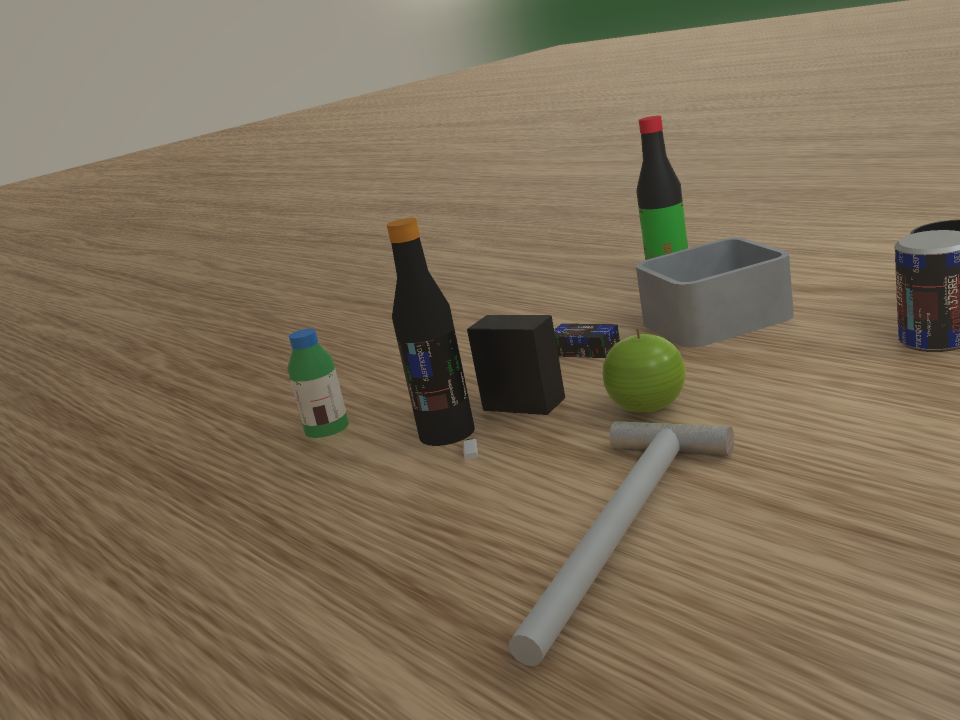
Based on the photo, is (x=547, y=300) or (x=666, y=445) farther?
(x=547, y=300)

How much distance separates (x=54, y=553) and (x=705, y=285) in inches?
29.12

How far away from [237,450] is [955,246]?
78.2 cm

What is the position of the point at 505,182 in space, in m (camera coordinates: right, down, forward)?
(0.061, -0.424, 2.350)

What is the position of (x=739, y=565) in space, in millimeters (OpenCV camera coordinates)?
(191, 151, 725)

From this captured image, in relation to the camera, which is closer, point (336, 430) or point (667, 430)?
point (667, 430)

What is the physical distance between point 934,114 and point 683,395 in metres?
1.497

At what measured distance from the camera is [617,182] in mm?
2107

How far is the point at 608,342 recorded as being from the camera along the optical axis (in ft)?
3.831

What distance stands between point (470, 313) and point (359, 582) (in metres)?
0.679

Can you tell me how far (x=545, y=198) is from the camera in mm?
2089

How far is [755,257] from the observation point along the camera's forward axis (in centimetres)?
121.9

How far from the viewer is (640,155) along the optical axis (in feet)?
7.724

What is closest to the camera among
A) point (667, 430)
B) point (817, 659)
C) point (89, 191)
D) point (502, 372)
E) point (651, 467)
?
point (817, 659)

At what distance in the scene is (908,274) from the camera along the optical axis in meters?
0.994

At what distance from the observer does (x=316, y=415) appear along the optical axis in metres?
1.088

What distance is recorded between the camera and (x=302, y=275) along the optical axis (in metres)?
1.842
